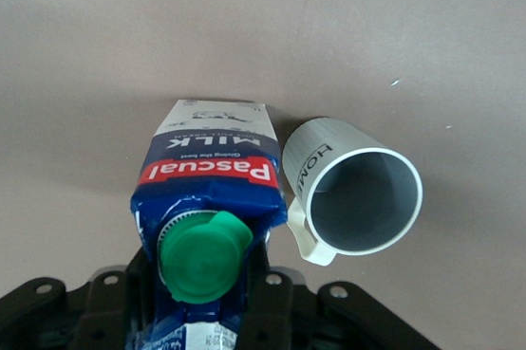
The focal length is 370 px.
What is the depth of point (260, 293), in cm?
10.8
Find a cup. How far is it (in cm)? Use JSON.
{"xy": [359, 193], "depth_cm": 29.8}
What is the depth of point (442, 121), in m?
0.330
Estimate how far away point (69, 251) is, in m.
0.340
